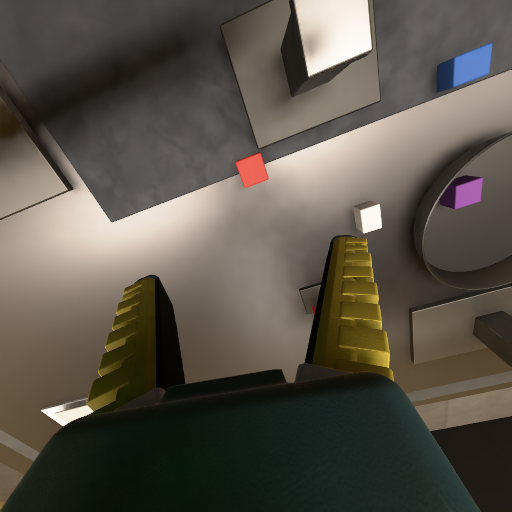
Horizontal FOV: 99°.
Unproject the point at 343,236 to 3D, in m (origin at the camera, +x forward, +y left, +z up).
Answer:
(0.124, -0.050, 0.011)

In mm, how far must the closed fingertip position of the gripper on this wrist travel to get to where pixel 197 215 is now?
222

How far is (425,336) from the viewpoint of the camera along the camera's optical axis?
44.1 centimetres

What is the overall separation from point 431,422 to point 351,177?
2.789 metres

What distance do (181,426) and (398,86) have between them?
14.70 inches

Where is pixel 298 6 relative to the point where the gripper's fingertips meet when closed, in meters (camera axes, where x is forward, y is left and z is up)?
(0.008, -0.035, 0.183)

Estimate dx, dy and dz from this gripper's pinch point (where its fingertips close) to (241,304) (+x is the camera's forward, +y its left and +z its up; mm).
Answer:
(271, 21, -80)

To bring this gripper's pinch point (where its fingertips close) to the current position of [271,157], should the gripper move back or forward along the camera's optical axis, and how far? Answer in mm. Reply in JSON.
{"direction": "forward", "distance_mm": 154}

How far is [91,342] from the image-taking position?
1.470 feet

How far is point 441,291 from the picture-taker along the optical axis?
0.405 meters

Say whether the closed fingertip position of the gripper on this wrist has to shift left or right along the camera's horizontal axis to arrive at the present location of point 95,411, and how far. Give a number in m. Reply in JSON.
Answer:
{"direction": "left", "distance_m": 0.039}

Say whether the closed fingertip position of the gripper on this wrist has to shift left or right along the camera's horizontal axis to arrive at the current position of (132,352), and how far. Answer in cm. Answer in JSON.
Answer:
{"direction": "left", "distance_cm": 3.9}

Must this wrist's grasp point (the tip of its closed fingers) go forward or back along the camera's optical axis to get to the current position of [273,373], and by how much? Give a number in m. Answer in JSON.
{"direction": "back", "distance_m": 0.086}

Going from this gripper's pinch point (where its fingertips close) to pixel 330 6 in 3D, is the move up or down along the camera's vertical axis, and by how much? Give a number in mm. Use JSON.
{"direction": "up", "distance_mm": 183}

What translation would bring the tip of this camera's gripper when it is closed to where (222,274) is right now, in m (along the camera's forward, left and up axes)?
(0.240, 0.053, -0.020)

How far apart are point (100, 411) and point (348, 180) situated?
0.344m

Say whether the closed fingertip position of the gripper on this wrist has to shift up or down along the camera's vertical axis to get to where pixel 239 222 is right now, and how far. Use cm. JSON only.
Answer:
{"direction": "up", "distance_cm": 6.5}

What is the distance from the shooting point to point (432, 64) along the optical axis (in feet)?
0.827

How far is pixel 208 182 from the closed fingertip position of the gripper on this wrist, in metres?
0.213

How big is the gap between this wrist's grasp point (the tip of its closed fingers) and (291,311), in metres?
0.306
